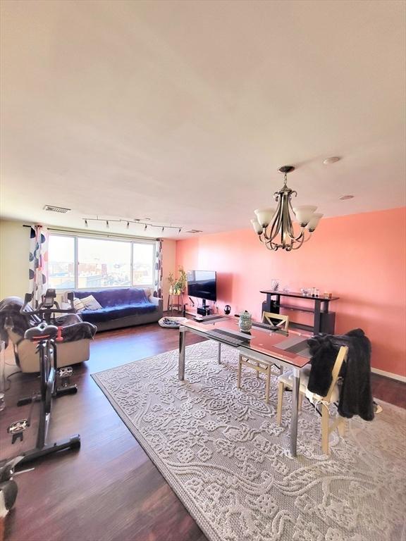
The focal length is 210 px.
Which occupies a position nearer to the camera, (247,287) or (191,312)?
(247,287)

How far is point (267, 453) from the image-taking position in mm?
1739

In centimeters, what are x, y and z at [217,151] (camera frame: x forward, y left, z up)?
(163, -11, 92)

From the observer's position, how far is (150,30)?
0.80m

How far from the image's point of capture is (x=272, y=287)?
4230mm

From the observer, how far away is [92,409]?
222 cm

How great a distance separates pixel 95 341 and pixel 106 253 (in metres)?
2.75

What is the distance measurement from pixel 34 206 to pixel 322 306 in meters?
4.92

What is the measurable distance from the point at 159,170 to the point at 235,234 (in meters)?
3.36

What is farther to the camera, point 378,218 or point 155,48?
point 378,218

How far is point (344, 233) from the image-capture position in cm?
344

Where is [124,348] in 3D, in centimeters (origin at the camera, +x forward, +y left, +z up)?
(382, 142, -141)

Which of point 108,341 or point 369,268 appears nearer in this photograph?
point 369,268

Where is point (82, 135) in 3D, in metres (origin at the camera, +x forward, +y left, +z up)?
(1.47, 0.84, 0.94)

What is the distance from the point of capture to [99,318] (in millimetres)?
4645

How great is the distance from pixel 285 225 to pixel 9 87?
1936 millimetres

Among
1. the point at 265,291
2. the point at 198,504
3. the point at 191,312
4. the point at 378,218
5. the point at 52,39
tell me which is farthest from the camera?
the point at 191,312

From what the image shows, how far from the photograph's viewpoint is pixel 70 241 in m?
5.45

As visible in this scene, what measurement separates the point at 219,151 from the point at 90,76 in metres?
0.91

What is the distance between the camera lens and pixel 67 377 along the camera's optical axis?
106 inches

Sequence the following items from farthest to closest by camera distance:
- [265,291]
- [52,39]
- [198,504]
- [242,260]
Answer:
[242,260]
[265,291]
[198,504]
[52,39]

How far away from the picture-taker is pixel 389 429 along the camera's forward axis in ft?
6.66

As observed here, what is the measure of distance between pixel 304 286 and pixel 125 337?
12.2ft
